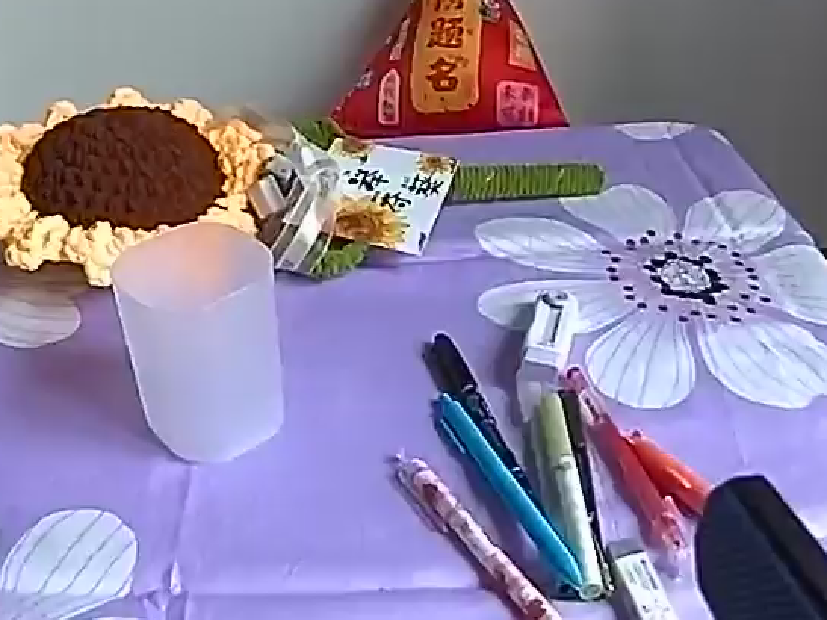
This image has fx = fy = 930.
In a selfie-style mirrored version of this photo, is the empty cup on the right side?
yes

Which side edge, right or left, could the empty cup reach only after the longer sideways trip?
right

